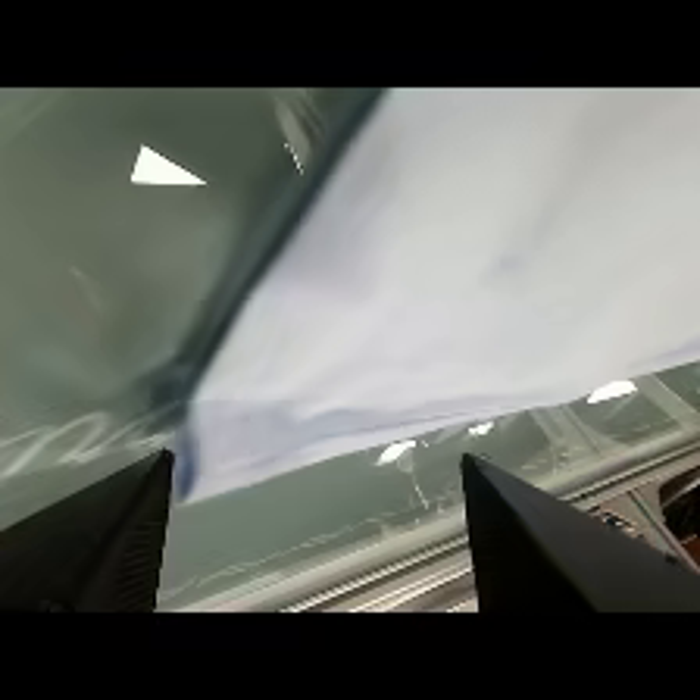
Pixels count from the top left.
In camera coordinates, the point at 145,217 has a depth of 12.4 centimeters.
Seen from the camera, the point at 48,182 lies at a depth of 11.1 centimeters.
Between the point at 110,145 and the point at 189,239, the more distant from the lens is the point at 189,239.
The estimated depth of the point at 101,157 from the camera is 11.1 centimeters.
From where the picture was taken, the point at 95,151 is about 11.0 centimeters away.
Between the point at 101,157 and the point at 189,239, the distance is 2.4 centimeters.
